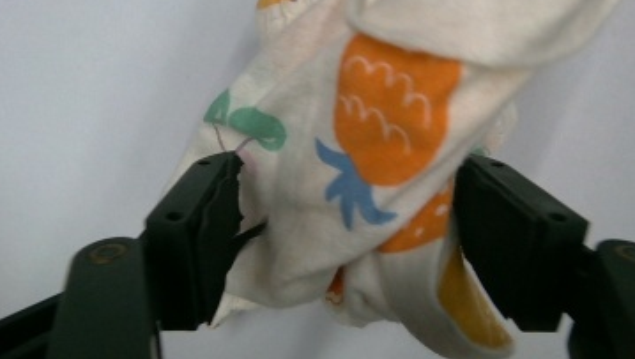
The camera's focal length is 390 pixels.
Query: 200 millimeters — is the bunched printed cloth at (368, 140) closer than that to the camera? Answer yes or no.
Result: yes
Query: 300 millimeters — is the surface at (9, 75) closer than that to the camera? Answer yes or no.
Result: yes
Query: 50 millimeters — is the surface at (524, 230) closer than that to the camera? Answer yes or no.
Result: no
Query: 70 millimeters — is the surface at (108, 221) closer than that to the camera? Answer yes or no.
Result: no
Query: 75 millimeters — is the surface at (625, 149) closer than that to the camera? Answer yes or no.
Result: no
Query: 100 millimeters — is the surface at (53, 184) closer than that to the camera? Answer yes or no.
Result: no
